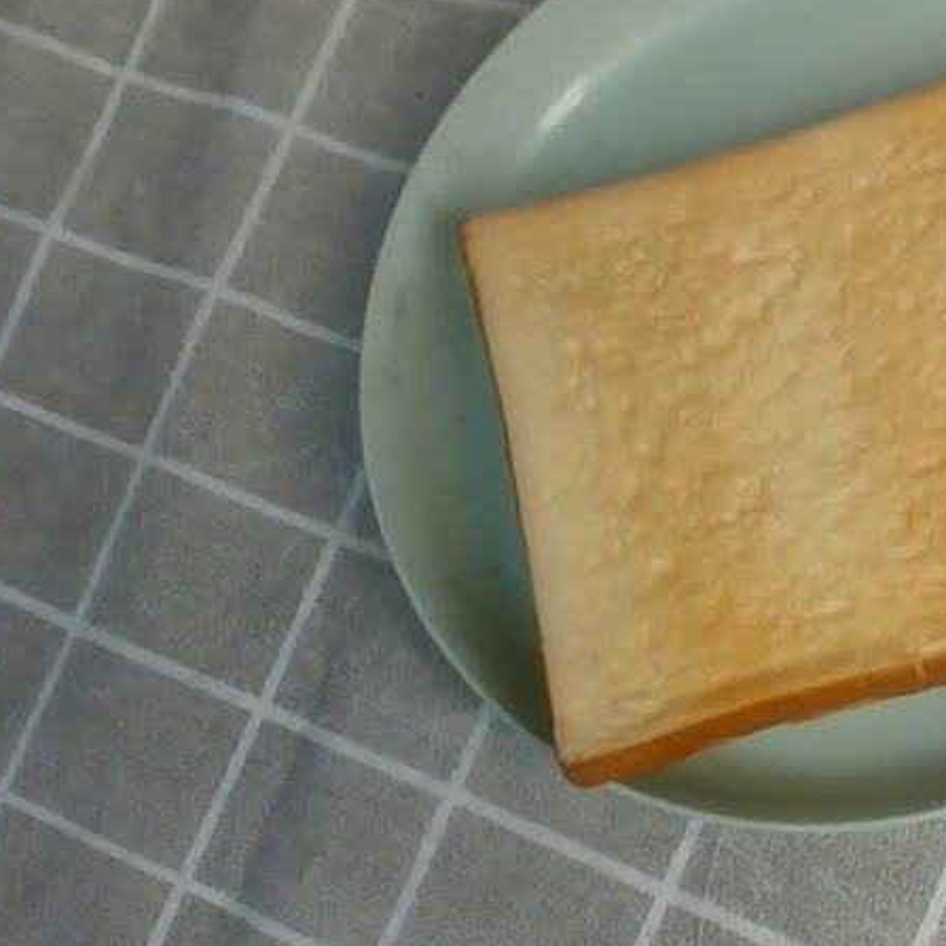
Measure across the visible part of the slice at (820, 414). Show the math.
Real span ≈ 10.4 cm
Edge pixels: (753, 147), (891, 695)
Span in pixels = √((891 − 753)² + (695 − 147)²) = 565 px
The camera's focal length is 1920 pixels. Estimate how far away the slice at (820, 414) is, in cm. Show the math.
Distance from the camera = focal length × real span ÷ span in pixels = 1920 × 10.4 ÷ 565 = 35.3 cm
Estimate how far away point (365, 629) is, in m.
0.397
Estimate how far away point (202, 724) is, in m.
0.406
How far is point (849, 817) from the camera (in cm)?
34.2
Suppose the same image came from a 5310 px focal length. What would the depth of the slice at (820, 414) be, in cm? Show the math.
Distance from the camera = focal length × real span ÷ span in pixels = 5310 × 10.4 ÷ 565 = 97.7 cm
